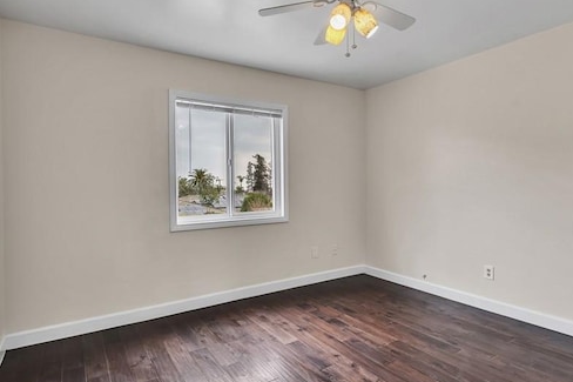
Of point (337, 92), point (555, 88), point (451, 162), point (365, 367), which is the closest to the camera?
point (365, 367)

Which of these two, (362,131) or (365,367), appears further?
(362,131)

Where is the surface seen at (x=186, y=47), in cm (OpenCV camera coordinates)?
(-88, -125, 289)

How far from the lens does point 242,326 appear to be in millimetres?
2779

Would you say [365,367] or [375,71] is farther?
[375,71]

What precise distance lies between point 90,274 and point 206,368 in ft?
4.12

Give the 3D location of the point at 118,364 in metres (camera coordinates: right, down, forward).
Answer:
(-1.11, 1.14, 2.18)

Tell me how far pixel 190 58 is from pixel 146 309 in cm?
230

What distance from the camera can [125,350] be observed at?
7.77ft

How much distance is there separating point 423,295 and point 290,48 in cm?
279

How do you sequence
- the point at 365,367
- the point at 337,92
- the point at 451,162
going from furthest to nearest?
the point at 337,92
the point at 451,162
the point at 365,367

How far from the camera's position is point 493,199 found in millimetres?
3061

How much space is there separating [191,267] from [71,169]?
1.30 meters

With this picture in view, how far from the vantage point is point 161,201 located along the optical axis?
9.69ft

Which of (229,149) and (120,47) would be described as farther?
(229,149)

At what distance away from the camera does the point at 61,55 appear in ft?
8.29

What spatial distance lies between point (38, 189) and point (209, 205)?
1.40 metres

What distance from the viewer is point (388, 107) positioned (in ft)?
13.3

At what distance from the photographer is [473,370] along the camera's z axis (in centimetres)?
213

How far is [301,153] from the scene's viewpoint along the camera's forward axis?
3.84 meters

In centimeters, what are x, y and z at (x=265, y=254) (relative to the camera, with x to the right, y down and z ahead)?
(-22, 68, 358)

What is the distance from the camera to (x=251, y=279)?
3474mm

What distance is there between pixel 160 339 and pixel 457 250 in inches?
112
